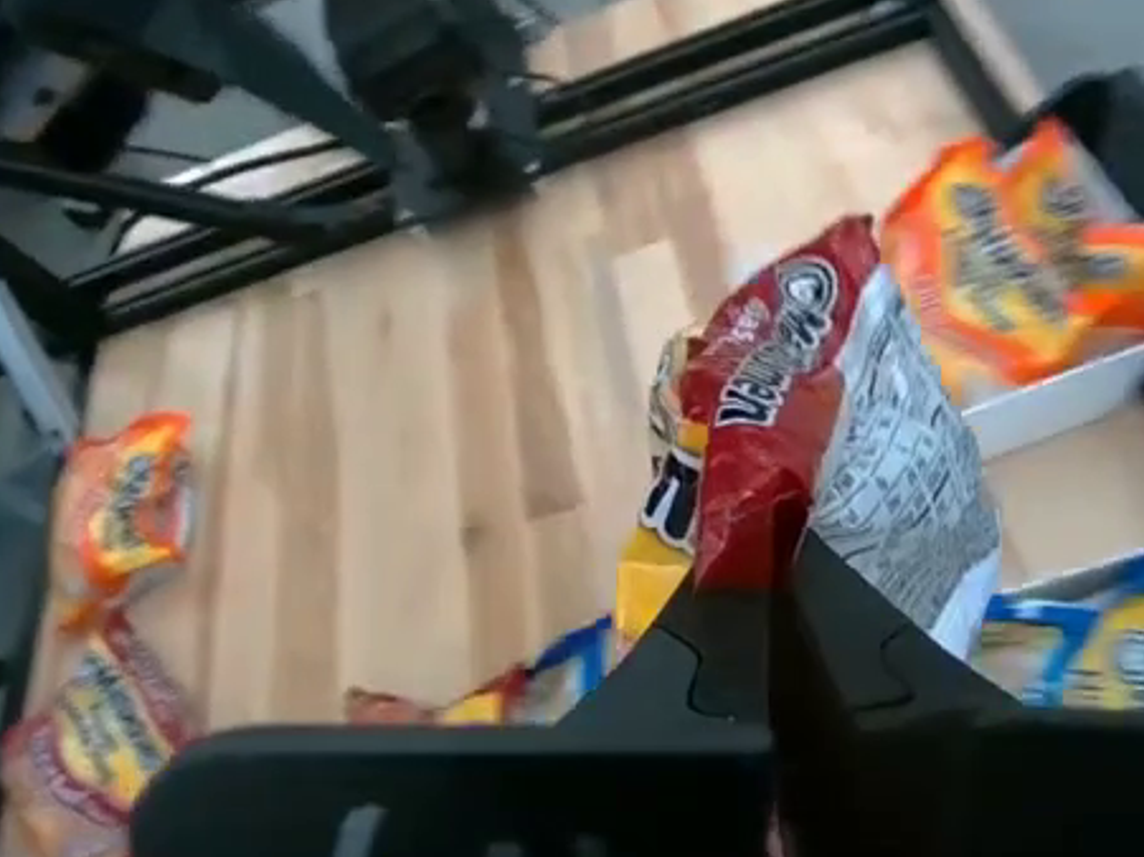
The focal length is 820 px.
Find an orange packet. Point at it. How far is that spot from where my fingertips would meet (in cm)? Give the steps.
Where the fingertips would meet: at (745, 558), depth ≈ 10.9 cm
Orange packet: at (980, 285), depth ≈ 40.0 cm
Ahead = object depth - fingertip depth = 40.0 - 10.9 = 29.1 cm
Right of the fingertips ≈ 14.4 cm
Down from the fingertips ≈ -8.5 cm
Distance = sqrt(ahead^2 + right^2 + down^2) = sqrt(29.1^2 + 14.4^2 + (-8.5)^2) = 33.6 cm
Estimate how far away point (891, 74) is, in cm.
60.7
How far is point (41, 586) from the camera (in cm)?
58.6
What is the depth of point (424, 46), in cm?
54.8
